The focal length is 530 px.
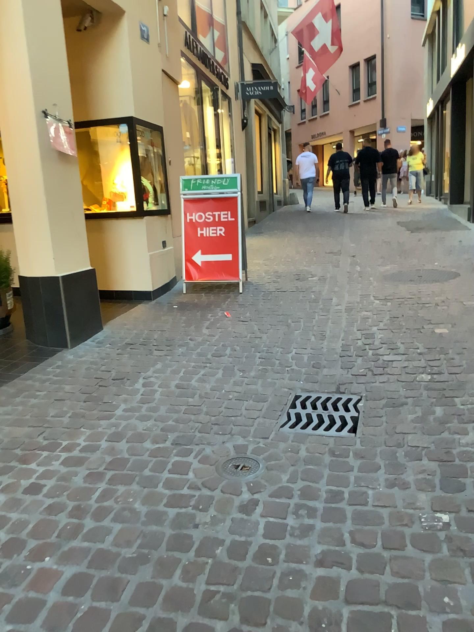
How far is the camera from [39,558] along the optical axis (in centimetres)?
170

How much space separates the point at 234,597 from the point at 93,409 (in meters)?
1.51

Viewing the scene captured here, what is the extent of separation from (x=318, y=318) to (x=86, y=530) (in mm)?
2750

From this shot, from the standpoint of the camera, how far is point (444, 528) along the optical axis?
1.71m

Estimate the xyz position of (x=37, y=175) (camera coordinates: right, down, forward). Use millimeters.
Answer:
(-1386, -932, 3668)

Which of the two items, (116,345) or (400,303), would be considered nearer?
(116,345)

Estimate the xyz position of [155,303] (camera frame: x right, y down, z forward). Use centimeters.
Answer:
(-76, -5, 496)

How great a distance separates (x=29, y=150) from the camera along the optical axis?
3658 millimetres

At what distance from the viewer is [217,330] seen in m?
4.05

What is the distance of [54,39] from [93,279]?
1734 millimetres

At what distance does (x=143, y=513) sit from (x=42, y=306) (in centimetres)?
230

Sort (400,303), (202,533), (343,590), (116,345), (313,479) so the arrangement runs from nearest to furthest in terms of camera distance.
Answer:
(343,590) < (202,533) < (313,479) < (116,345) < (400,303)

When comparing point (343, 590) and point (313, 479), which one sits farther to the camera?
point (313, 479)

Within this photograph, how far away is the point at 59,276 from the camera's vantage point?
3750mm

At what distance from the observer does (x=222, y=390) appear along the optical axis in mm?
2996

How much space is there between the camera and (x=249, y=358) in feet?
11.4

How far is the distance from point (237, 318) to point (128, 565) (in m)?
2.82

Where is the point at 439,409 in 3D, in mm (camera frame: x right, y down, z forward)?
(979, 485, 2533)

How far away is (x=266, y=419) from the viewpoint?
2.64m

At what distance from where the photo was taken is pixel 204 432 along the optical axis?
2.52 m

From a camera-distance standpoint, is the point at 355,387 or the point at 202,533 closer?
the point at 202,533

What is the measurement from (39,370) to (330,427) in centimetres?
194

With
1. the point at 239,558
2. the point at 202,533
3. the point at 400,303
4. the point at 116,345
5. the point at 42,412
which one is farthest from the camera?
the point at 400,303
